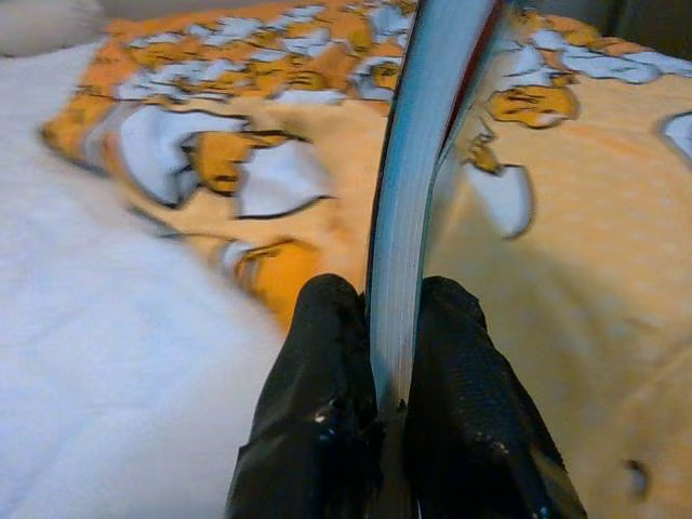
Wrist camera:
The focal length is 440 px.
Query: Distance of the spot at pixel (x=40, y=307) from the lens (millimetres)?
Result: Approx. 363 millimetres.
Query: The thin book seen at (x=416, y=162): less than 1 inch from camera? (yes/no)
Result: No.
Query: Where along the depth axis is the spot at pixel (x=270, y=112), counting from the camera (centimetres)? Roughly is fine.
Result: Approx. 45 centimetres.
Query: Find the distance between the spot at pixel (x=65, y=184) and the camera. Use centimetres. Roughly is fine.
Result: Approx. 51 centimetres.
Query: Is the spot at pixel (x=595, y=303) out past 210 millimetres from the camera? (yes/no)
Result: Yes.
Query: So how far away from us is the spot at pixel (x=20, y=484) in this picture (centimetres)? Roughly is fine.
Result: Approx. 27 centimetres.
